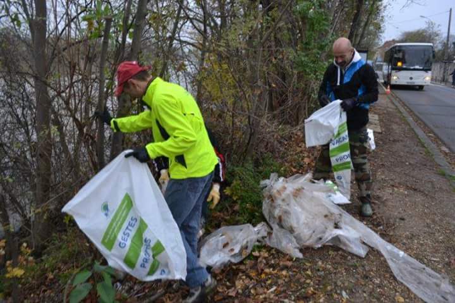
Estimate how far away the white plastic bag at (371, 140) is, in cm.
514.1
